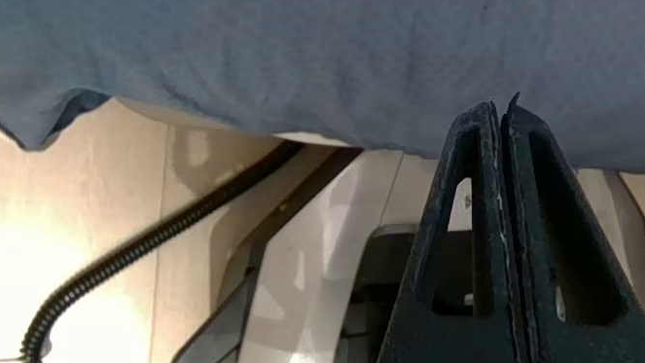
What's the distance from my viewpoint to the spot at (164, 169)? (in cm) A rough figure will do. 82 centimetres
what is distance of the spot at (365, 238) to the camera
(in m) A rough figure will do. 0.60 metres
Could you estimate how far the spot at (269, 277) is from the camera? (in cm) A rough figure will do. 60 centimetres
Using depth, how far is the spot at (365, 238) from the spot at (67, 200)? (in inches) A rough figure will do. 15 inches
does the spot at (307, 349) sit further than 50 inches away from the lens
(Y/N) N
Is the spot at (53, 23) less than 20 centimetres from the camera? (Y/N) N
